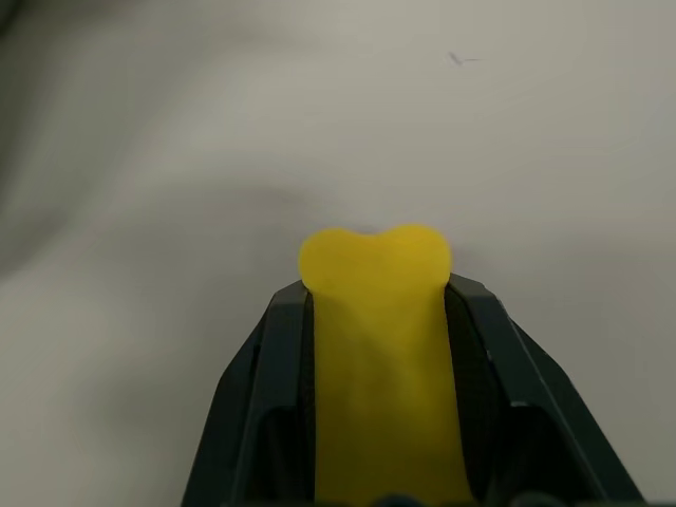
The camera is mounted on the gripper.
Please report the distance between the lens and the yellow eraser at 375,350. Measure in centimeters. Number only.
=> 8.5
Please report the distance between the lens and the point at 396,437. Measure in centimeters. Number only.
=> 7.8
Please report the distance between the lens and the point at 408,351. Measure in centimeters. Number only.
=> 8.4
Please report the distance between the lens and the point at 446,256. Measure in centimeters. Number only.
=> 9.6
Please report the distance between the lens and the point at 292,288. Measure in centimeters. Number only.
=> 9.0
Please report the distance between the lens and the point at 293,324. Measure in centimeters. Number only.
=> 7.5
